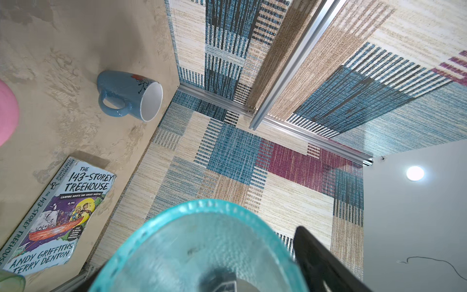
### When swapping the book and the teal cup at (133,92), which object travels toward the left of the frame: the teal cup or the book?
the teal cup

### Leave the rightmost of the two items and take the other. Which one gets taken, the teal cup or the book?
the book

